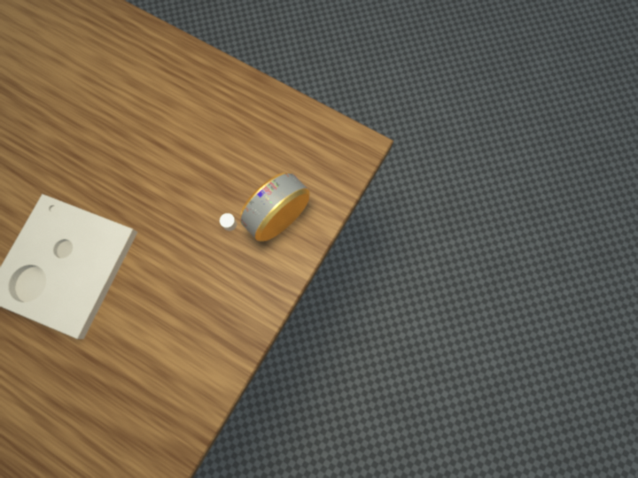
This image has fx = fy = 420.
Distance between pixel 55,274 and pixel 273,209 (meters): 0.287
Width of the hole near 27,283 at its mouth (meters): 0.046
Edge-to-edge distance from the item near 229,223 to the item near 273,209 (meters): 0.019
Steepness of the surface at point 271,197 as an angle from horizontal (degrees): 2
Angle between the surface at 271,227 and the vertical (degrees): 0
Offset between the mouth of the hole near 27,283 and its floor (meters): 0.012
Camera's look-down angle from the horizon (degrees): 76
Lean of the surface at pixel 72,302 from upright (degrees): 90
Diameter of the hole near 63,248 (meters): 0.024
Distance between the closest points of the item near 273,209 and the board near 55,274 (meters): 0.142
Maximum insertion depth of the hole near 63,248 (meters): 0.008
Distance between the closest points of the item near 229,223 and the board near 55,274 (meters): 0.110
